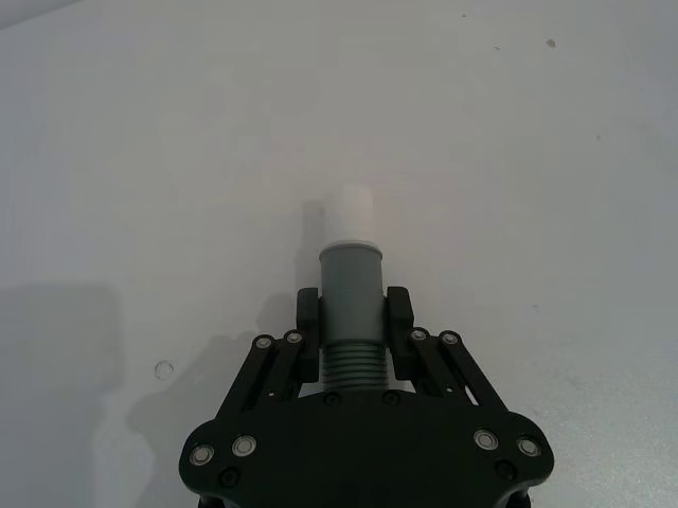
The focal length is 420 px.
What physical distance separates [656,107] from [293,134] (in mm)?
198

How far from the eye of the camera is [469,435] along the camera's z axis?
100 mm

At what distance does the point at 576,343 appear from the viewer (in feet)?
0.565

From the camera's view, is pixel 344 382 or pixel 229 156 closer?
pixel 344 382

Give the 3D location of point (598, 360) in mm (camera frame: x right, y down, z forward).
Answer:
(106, 47, 171)

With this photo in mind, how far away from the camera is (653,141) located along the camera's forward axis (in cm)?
21.8

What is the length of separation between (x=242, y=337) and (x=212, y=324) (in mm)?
15

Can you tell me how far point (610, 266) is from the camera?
0.188 metres

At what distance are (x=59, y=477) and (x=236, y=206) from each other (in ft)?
0.422

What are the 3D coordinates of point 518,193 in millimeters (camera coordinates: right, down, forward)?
(85, -26, 199)

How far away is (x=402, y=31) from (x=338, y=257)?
0.150m

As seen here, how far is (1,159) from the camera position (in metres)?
0.215

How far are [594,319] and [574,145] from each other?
0.091m

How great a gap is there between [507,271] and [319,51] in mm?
155

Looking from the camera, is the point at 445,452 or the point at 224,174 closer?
the point at 445,452

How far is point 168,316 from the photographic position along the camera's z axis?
0.608 ft

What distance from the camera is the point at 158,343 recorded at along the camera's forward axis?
0.593 feet

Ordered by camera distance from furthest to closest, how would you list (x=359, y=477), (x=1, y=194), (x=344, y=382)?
(x=1, y=194) > (x=344, y=382) > (x=359, y=477)

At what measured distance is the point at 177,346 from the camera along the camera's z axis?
180 millimetres

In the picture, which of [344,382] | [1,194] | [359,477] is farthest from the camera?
[1,194]

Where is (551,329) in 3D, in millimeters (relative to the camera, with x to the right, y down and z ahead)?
(88, 34, 174)

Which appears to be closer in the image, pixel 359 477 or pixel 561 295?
pixel 359 477

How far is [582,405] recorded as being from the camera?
0.163 metres
